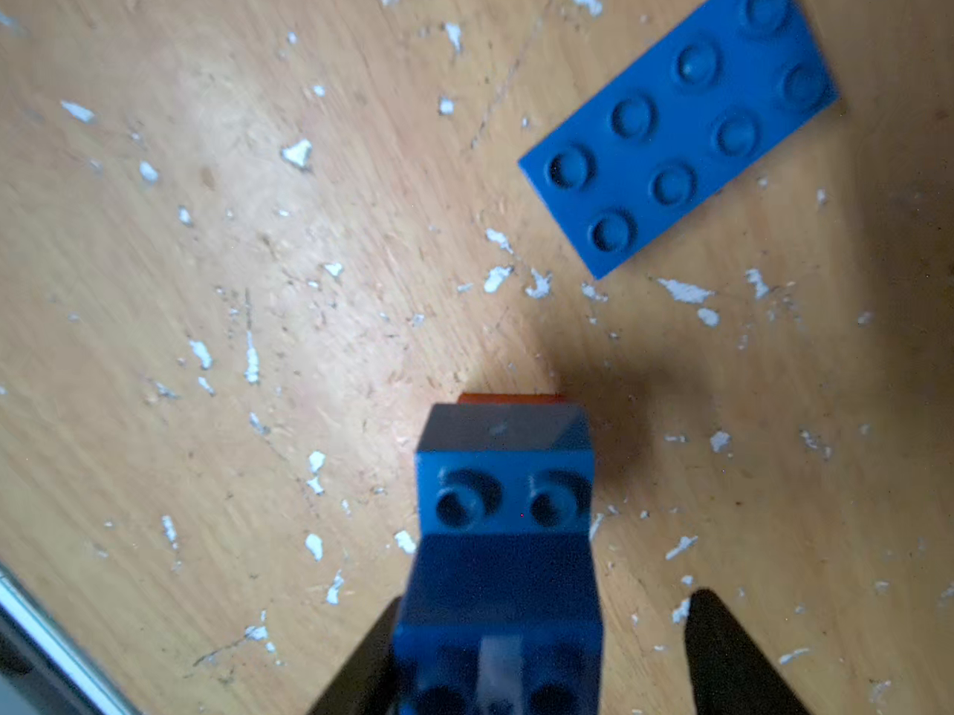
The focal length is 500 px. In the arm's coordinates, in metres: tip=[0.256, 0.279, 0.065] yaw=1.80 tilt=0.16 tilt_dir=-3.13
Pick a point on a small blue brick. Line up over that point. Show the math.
Small blue brick: at (732, 82)
Going straight down, the gripper lands at: (543, 622)
Gap right in the picture: about 0.040 m
Gap up in the picture: about 0.092 m
Picture right, in the arm's axes = (cos(yaw), sin(yaw)) = (cos(1.80), sin(1.80)) = (-0.227, 0.974)
Picture up, in the arm's axes = (-sin(yaw), cos(yaw)) = (-0.974, -0.227)
Move = gap right * picture right + gap up * picture up = 0.040 * (-0.227, 0.974) + 0.092 * (-0.974, -0.227) = (-0.099, 0.018) m
Goal = tip + move = (0.256, 0.279) + (-0.099, 0.018) = (0.157, 0.297) m
Distance to move = sqrt((-0.099)^2 + 0.018^2) = 0.101 m
Lined up before the move (within 0.02 m)? 0.101 >= 0.02, so no
